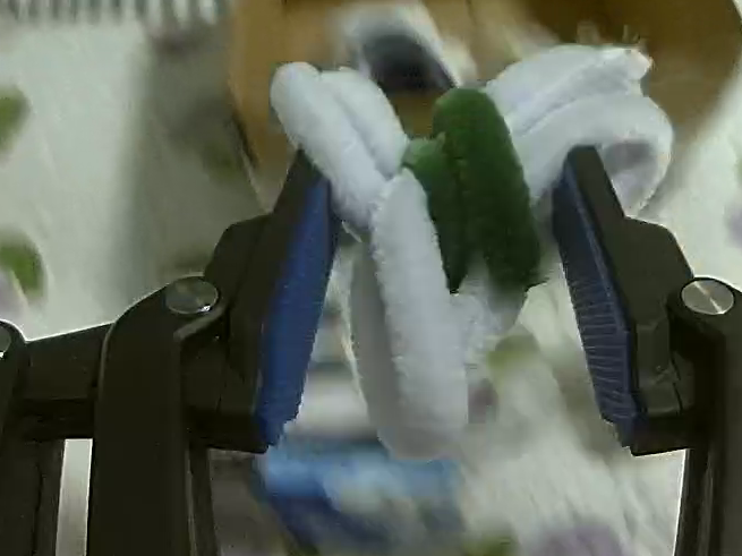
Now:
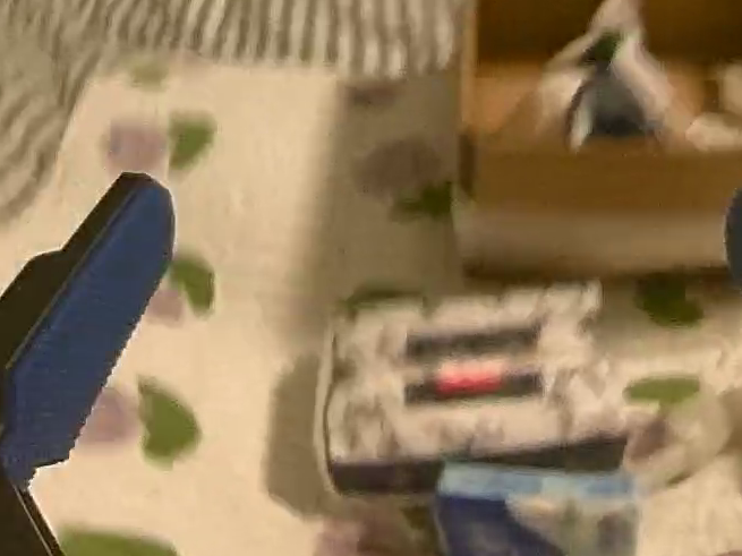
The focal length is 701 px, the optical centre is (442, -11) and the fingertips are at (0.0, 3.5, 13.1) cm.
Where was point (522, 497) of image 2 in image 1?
[340, 492]
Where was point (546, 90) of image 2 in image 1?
[337, 34]
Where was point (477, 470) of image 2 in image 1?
[293, 465]
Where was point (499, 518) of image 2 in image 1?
[323, 509]
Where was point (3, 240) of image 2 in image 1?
out of view
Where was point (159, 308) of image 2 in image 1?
out of view
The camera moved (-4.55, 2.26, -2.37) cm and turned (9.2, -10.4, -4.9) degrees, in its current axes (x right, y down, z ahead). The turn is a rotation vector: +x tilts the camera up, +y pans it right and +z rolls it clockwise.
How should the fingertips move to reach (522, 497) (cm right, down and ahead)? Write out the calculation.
In image 1: (340, 492)
Lens distortion: significant, but it mostly cancels in the depth
Corrected for the turn = (340, 492) rotated by (-9.2, 10.4, 4.9) degrees = (410, 668)
Shift in y = 668 - 497 = 171 px
Pixels from centre = 668 - (-11) = 679 px
Depth = (focal length * move down - pixels from centre * move ahead) / shift = (701 * 2.26 - 679 * (-2.37)) / 171 = (1584.26 - (-1609.23)) / 171 = 3193.49 / 171 = 18.7 cm
Right of the camera ~ 2.7 cm
Down from the camera ~ 16.9 cm
Offset = (right, down, depth) - fingertips = (2.7, 16.9, 18.7) - (0.0, 3.5, 13.1) = (2.7, 13.4, 5.6) cm
Would closing now pinch that exact spot? no
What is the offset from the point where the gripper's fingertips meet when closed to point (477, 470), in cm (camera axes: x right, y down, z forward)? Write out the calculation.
In image 1: (293, 465)
Lens distortion: significant, but it mostly cancels in the depth
Corrected for the turn = (293, 465) rotated by (-9.2, 10.4, 4.9) degrees = (363, 622)
Shift in y = 622 - 470 = 152 px
Pixels from centre = 622 - (-11) = 633 px
Depth = (focal length * move down - pixels from centre * move ahead) / shift = (701 * 2.26 - 633 * (-2.37)) / 152 = (1584.26 - (-1500.21)) / 152 = 3084.47 / 152 = 20.3 cm
Right of the camera ~ 1.2 cm
Down from the camera ~ 16.8 cm
Offset = (right, down, depth) - fingertips = (1.2, 16.8, 20.3) - (0.0, 3.5, 13.1) = (1.2, 13.3, 7.2) cm
Would closing now pinch that exact spot? no
